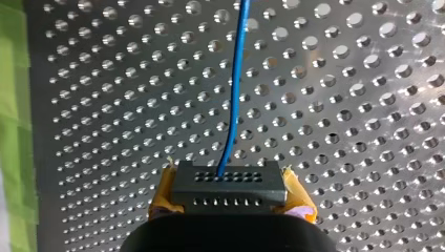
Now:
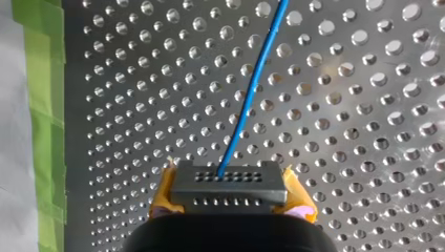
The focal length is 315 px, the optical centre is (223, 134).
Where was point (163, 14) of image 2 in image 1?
[125, 20]
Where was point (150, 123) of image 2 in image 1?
[119, 124]
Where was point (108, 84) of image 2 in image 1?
[74, 87]
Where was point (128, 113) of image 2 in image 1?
[95, 115]
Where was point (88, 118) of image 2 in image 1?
[55, 120]
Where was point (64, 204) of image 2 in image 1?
[35, 204]
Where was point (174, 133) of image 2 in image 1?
[142, 133]
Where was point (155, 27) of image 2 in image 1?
[119, 32]
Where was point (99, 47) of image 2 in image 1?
[63, 51]
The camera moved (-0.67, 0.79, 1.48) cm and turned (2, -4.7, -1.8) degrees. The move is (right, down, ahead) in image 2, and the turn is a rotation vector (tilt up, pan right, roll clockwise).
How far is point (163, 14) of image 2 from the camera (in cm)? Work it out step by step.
Same point in image 1: (125, 20)
Lens distortion: small
Without the rotation = (125, 20) rotated by (-2, 4.7, 1.8) degrees = (157, 32)
Disparity in y = 32 - 14 = 18 px
Pixels from centre = 32 - 134 = -102 px
Depth = (focal length * move down - pixels from centre * move ahead) / disparity = (315 * 0.79 - (-102) * 1.48) / 18 = (248.85 - (-150.96)) / 18 = 399.81 / 18 = 22.2 cm
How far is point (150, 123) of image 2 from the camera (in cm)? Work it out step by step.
Same point in image 1: (119, 124)
Lens distortion: small
Without the rotation = (119, 124) rotated by (-2, 4.7, 1.8) degrees = (147, 132)
Disparity in y = 132 - 123 = 9 px, too small to triangulate
Depth ≈ 27.1 cm
